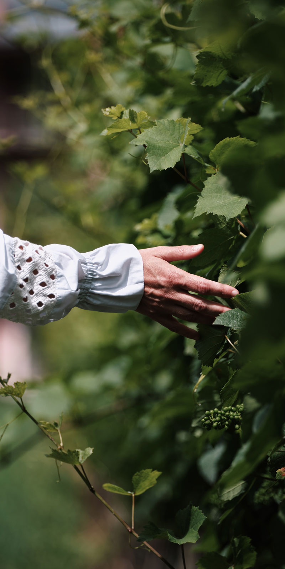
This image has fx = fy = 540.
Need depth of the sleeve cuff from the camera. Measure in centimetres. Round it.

91 cm

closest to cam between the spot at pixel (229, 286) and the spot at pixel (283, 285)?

the spot at pixel (283, 285)

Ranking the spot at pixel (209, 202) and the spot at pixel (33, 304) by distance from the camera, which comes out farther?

the spot at pixel (33, 304)

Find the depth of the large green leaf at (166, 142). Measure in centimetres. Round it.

80 cm

